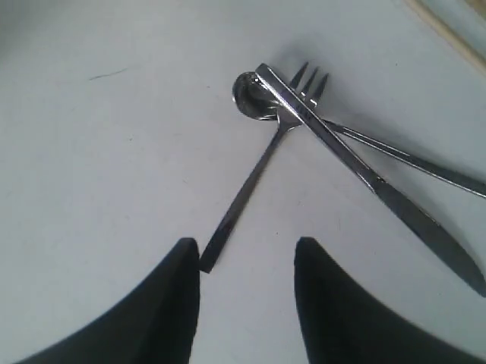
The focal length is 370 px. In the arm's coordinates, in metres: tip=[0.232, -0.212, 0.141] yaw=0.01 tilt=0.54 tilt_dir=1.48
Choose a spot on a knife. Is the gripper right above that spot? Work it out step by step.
Knife: pixel (356, 163)
Spot straight below the gripper: (232, 247)
Offset right in the image ≈ 0.083 m
Offset up in the image ≈ 0.057 m
Image right, in the arm's axes = (cos(yaw), sin(yaw)) = (cos(0.01), sin(0.01)) = (1.000, 0.010)
Image up, in the arm's axes = (-sin(yaw), cos(yaw)) = (-0.010, 1.000)
Move = offset right × image right + offset up × image up = 0.083 × (1.000, 0.010) + 0.057 × (-0.010, 1.000) = (0.082, 0.058) m
Target = tip + move = (0.232, -0.212) + (0.082, 0.058) = (0.314, -0.154) m
Distance to move = √(0.082² + 0.058²) = 0.100 m
Lined up (within 0.02 m)? 0.100 ≥ 0.02, so no
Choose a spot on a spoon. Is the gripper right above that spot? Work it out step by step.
Spoon: pixel (249, 95)
Spot straight below the gripper: (232, 247)
Offset right in the image ≈ 0.010 m
Offset up in the image ≈ 0.101 m
Image right, in the arm's axes = (cos(yaw), sin(yaw)) = (cos(0.01), sin(0.01)) = (1.000, 0.010)
Image up, in the arm's axes = (-sin(yaw), cos(yaw)) = (-0.010, 1.000)
Move = offset right × image right + offset up × image up = 0.010 × (1.000, 0.010) + 0.101 × (-0.010, 1.000) = (0.009, 0.101) m
Target = tip + move = (0.232, -0.212) + (0.009, 0.101) = (0.241, -0.111) m
Distance to move = √(0.009² + 0.101²) = 0.101 m
Lined up (within 0.02 m)? 0.101 ≥ 0.02, so no
